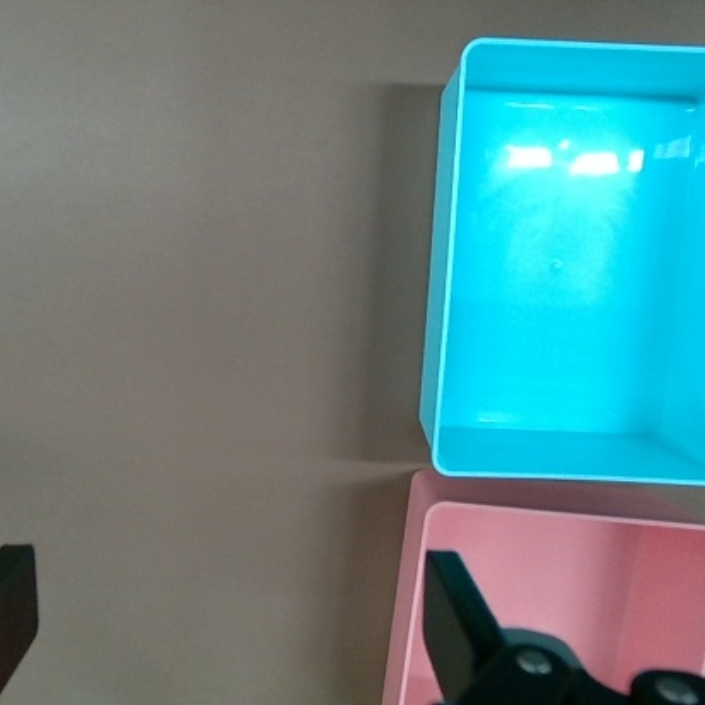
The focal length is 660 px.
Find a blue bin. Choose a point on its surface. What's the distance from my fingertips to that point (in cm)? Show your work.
Where the fingertips would meet: pixel (235, 564), depth: about 16.4 cm
Blue bin: pixel (613, 174), depth: about 57.1 cm
Forward = object depth - fingertip depth = 57.1 - 16.4 = 40.7 cm
Right of the fingertips: about 30.2 cm
Down from the fingertips: about -18.9 cm
Straight-line distance = sqrt(forward^2 + right^2 + down^2) = sqrt(40.7^2 + 30.2^2 + (-18.9)^2) = 54.1 cm
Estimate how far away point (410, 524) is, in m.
0.59
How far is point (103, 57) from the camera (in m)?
0.56
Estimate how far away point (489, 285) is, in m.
0.58
